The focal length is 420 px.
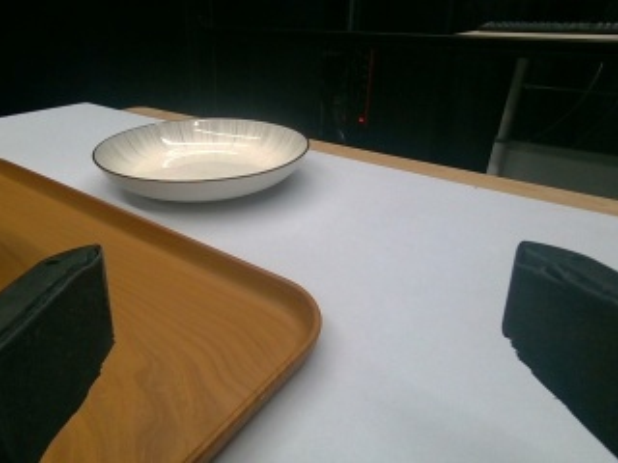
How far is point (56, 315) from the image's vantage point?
6.1cm

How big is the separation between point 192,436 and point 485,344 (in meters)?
0.134

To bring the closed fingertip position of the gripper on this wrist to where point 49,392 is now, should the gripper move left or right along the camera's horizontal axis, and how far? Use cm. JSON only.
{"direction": "left", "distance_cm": 3.9}

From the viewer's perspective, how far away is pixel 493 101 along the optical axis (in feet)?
4.626

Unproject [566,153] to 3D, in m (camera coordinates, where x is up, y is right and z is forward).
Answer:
(0.270, 0.884, 1.531)

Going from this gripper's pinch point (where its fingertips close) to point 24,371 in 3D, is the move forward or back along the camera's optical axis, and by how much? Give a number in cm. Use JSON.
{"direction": "back", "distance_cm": 5.7}

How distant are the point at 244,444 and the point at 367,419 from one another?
46 mm

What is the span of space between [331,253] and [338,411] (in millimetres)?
116

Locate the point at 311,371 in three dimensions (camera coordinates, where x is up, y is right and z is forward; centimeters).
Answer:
(-5.8, 0.1, 17.6)

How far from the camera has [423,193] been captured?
35.6 cm

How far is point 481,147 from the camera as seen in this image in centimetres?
149.1

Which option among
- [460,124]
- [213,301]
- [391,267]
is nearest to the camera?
[213,301]

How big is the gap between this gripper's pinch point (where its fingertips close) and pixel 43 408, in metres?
0.068

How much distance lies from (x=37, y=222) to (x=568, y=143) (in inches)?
68.25

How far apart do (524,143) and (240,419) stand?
167.9 centimetres

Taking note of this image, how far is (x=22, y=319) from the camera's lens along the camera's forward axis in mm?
55

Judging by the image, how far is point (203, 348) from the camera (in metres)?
0.180

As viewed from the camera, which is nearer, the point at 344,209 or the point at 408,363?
the point at 408,363

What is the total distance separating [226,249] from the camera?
0.259m

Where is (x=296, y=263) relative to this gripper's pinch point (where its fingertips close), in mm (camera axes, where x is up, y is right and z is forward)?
(-13, -6, 138)

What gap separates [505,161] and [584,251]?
1.464 m

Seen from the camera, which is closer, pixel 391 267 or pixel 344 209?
pixel 391 267

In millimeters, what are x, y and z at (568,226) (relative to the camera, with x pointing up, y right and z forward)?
(3, 183, 314)

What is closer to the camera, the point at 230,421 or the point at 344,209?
the point at 230,421

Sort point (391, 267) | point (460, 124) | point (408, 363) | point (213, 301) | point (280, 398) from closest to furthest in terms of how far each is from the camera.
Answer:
point (280, 398) → point (408, 363) → point (213, 301) → point (391, 267) → point (460, 124)

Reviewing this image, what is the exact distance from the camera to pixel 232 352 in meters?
0.179

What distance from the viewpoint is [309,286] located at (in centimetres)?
23.0
